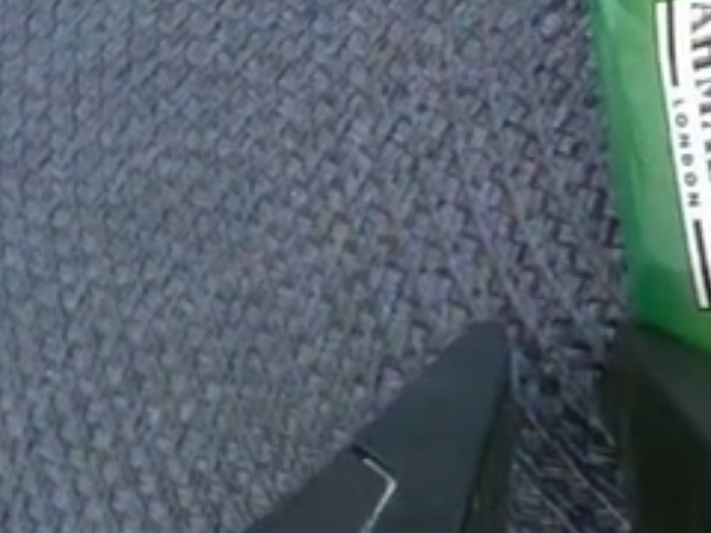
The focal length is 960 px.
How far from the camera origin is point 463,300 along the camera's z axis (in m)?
0.109

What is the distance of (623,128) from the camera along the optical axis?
0.103 m

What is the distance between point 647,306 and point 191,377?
0.057m

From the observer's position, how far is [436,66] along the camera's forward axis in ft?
0.364

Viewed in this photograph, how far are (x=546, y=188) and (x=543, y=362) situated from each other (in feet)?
0.064

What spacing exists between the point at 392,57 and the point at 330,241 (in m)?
0.023

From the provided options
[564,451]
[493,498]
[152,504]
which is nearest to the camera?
[493,498]

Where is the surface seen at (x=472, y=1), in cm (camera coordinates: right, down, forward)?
(1.4, -3.1, 10.9)

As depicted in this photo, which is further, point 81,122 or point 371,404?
point 81,122

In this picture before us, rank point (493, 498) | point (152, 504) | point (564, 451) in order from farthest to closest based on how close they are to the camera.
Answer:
point (152, 504)
point (564, 451)
point (493, 498)

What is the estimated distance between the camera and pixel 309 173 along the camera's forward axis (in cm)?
11.9

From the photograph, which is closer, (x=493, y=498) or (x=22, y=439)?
(x=493, y=498)

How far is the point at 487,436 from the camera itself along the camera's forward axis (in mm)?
78

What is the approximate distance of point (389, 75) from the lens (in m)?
0.114

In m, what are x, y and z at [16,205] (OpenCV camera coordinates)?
(-0.046, -0.009, 0.140)

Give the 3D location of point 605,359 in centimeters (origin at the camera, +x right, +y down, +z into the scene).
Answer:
(2.7, 1.0, 10.0)

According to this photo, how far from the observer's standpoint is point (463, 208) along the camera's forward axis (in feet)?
0.359

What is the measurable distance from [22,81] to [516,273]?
77 millimetres

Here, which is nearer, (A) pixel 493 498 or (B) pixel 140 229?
(A) pixel 493 498

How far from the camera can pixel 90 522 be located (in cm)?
13.2

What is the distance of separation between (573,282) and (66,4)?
80 millimetres

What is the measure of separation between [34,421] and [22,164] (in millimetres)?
35

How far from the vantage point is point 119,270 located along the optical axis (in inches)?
5.18
